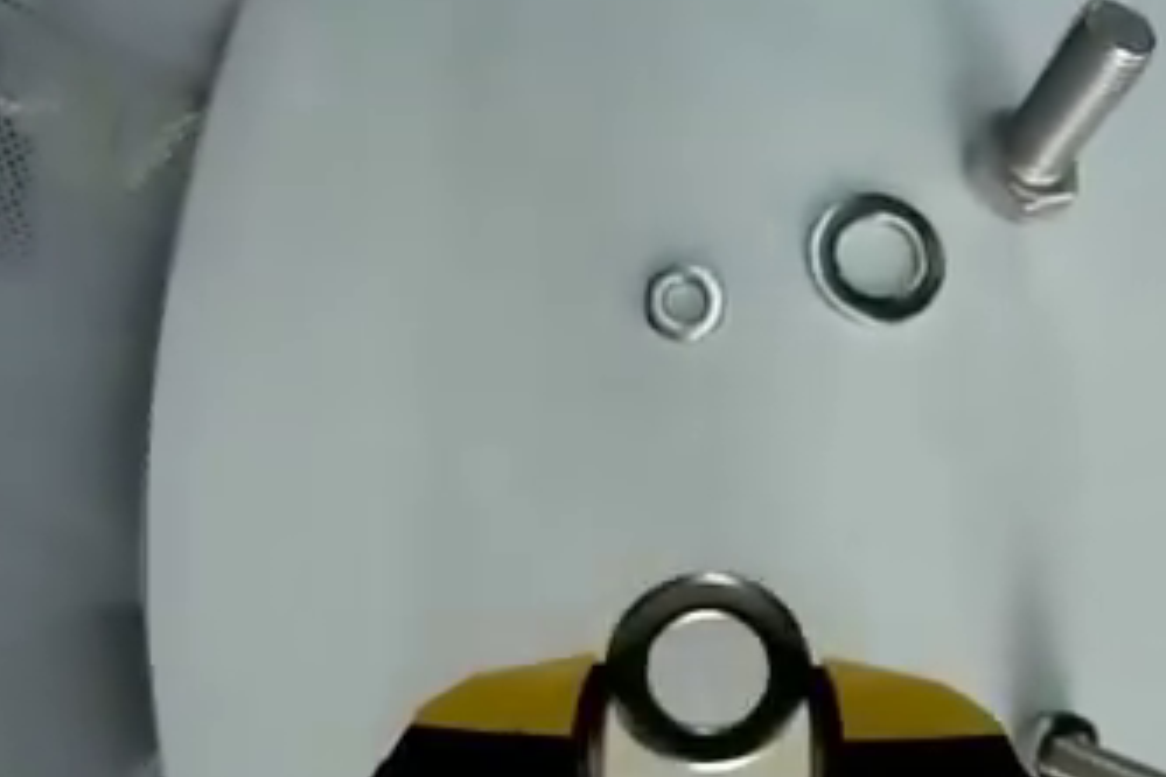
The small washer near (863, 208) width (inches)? It measures about 1.3 in.
